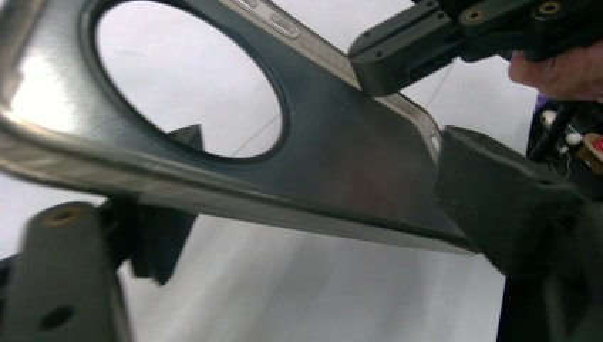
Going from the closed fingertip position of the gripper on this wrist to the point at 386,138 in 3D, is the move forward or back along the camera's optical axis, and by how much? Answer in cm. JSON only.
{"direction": "forward", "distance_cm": 2.6}

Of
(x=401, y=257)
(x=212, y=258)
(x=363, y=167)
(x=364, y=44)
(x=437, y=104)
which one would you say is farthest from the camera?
(x=437, y=104)

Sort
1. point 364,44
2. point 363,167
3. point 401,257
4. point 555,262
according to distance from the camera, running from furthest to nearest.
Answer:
1. point 401,257
2. point 364,44
3. point 363,167
4. point 555,262

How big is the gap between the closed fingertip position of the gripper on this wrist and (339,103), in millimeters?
28

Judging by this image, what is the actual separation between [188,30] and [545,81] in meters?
0.244

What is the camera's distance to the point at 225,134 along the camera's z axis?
21.0cm

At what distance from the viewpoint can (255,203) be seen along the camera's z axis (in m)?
0.064

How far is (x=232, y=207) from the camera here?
6.4 centimetres

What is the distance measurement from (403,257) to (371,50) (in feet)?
0.440

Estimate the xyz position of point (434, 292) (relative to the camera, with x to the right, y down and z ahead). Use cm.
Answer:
(8.5, 7.7, 19.6)

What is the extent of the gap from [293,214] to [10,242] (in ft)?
0.500

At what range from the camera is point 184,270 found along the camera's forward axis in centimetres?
15.8

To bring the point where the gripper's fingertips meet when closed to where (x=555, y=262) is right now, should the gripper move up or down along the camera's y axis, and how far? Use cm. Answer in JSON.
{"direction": "down", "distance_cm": 2.4}

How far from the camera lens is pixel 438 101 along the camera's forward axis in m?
0.309

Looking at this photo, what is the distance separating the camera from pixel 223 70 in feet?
0.792

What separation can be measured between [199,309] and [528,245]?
0.459ft

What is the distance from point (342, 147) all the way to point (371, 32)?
2.48 inches

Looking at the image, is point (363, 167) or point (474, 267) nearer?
point (363, 167)

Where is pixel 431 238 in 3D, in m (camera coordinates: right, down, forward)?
(0.044, 0.023, 0.105)

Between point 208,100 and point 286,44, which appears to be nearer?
point 286,44

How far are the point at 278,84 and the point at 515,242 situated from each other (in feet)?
0.260

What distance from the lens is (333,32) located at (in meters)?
0.316

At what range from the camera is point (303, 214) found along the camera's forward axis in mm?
72

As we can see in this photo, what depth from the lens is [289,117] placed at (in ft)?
0.317

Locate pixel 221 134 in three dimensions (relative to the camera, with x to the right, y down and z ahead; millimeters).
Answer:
(-54, -25, 209)

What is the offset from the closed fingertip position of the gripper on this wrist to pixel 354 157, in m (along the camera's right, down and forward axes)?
(0.014, 0.000, 0.001)

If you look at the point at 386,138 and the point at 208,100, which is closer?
the point at 386,138
